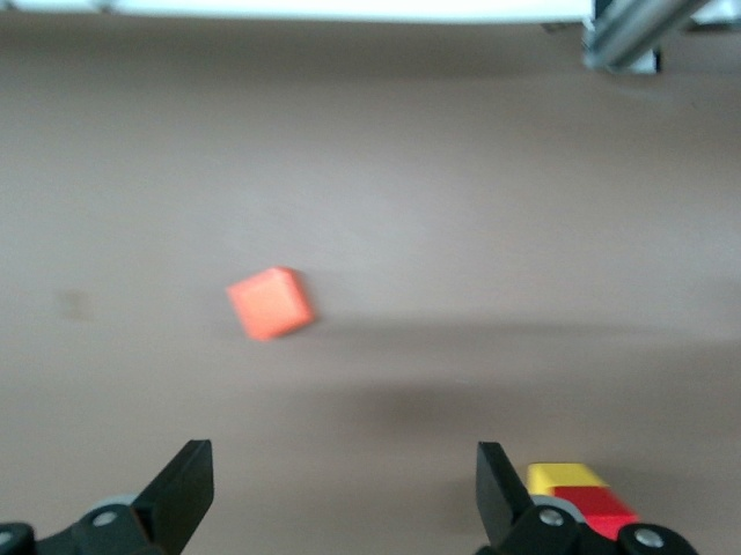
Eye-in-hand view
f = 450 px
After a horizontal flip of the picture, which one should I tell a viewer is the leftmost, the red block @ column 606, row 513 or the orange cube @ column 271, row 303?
the red block
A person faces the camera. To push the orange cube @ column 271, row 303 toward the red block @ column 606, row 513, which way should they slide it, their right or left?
left
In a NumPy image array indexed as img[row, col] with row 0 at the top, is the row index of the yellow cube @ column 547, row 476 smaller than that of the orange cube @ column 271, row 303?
no
